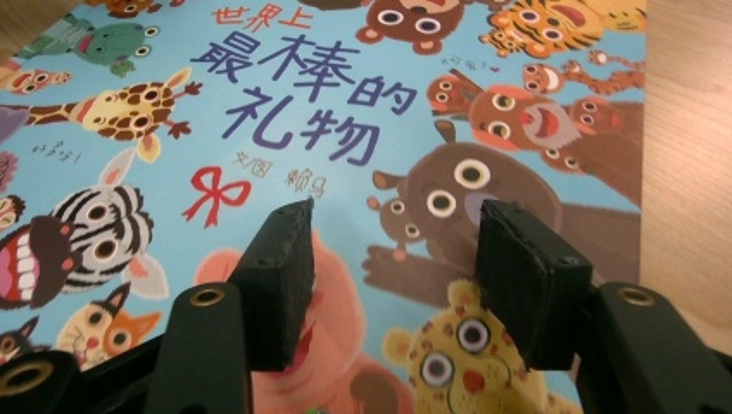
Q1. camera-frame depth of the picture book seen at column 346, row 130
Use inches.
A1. The picture book seen at column 346, row 130 sits about 5.5 inches away.

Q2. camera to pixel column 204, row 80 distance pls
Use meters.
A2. Approximately 0.157 meters.

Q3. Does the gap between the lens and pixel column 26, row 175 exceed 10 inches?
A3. nope

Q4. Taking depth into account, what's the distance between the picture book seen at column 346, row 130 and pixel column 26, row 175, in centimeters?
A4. Roughly 11.8 centimeters in a straight line.

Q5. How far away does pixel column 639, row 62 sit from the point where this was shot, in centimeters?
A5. About 15.0 centimeters.

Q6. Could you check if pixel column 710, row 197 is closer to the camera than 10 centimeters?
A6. nope

